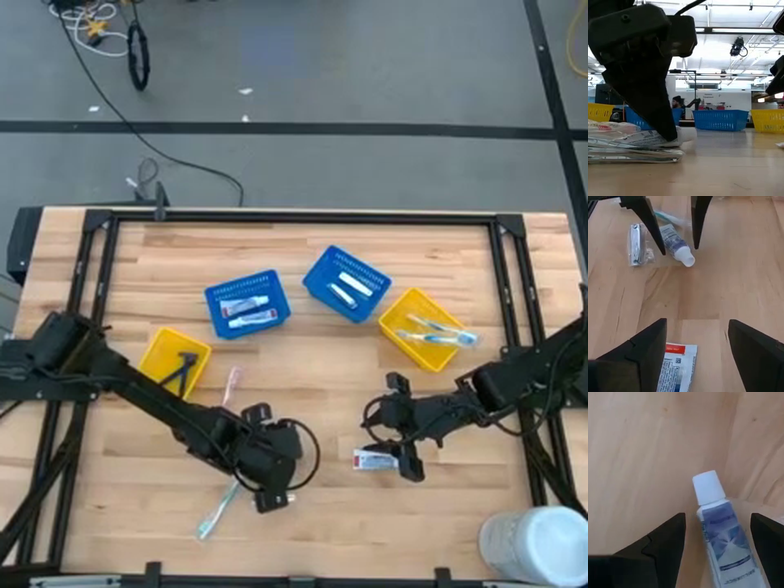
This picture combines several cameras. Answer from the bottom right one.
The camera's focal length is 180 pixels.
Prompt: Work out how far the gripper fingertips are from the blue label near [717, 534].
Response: The blue label near [717, 534] is 11 millimetres away.

